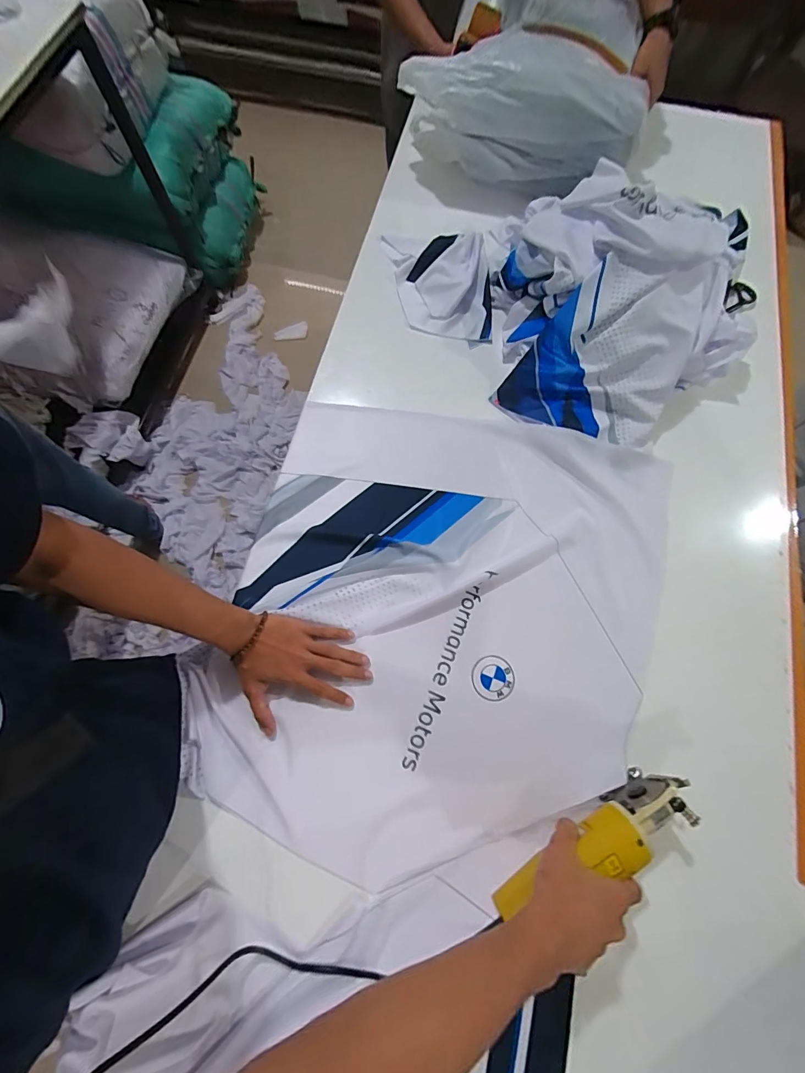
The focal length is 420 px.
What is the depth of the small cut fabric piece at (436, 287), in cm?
75.3
